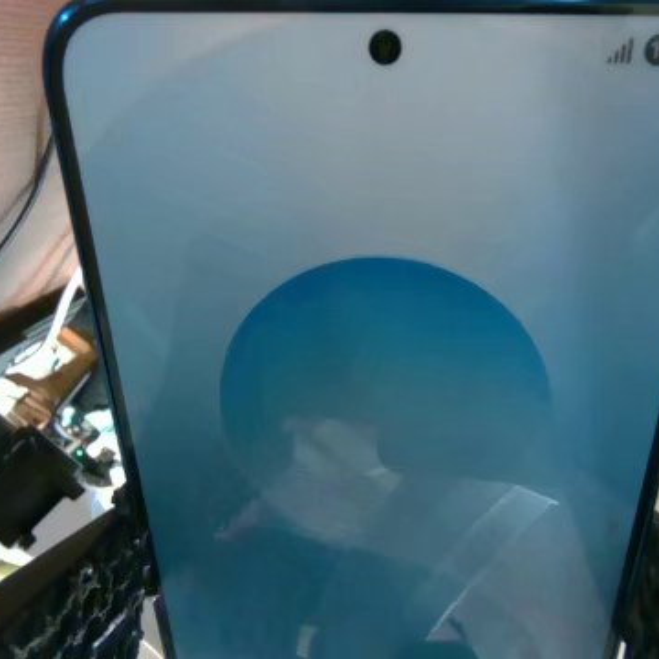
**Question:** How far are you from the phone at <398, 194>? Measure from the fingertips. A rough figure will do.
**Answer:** roughly 6 cm

